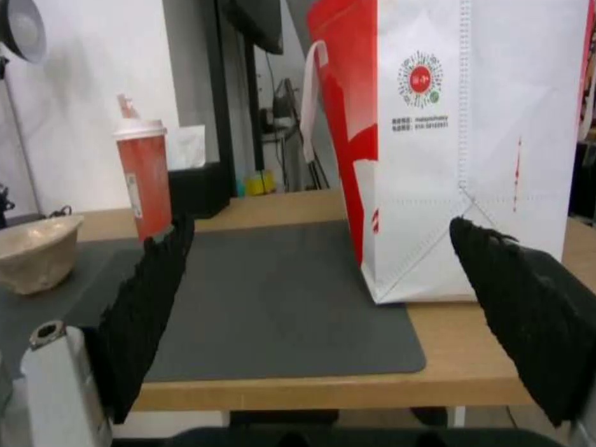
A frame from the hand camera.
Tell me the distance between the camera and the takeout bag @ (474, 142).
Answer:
32.9 centimetres
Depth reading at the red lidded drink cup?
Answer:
53.3 centimetres
